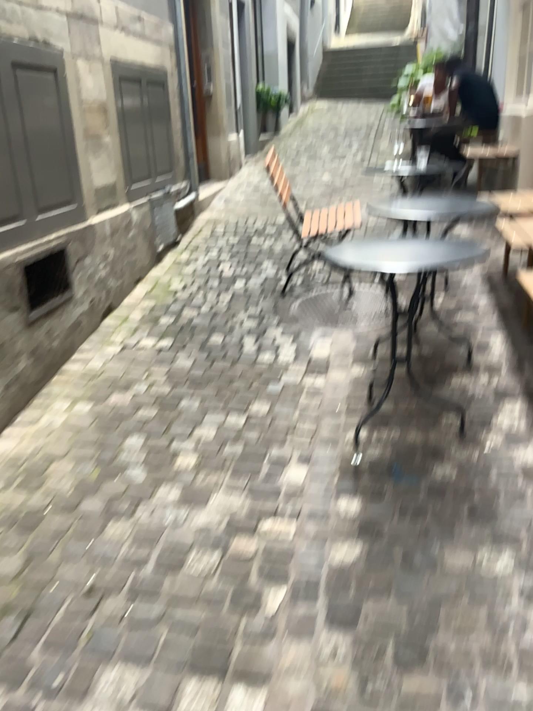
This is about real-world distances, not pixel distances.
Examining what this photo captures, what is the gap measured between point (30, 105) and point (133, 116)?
1.42 meters

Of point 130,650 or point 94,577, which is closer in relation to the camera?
point 130,650

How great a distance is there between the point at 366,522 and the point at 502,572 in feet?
1.49

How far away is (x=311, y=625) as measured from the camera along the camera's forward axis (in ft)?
5.57

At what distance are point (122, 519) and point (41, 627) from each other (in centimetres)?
47

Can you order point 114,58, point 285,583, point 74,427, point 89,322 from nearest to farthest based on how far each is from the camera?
point 285,583 < point 74,427 < point 89,322 < point 114,58

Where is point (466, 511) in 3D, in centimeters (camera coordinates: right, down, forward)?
(69, 56, 203)

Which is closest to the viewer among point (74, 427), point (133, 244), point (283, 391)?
point (74, 427)

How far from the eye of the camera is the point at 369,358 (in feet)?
10.5

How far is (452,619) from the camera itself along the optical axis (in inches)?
65.2

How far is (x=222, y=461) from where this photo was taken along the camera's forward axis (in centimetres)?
240

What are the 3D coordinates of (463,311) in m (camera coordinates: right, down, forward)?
(1.18, -0.22, 3.55)

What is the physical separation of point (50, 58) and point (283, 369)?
6.25 feet

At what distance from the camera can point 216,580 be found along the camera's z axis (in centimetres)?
185

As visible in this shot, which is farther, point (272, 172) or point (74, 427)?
point (272, 172)

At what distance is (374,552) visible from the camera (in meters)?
1.91

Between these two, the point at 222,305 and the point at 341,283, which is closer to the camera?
the point at 222,305

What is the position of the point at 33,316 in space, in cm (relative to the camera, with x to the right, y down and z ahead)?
(-108, -14, 277)

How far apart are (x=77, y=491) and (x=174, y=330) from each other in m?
1.45

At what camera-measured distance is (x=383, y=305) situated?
12.8 ft

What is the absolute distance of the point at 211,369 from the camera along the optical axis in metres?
3.09

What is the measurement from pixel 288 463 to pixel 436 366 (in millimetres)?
1046

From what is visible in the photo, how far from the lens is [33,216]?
109 inches
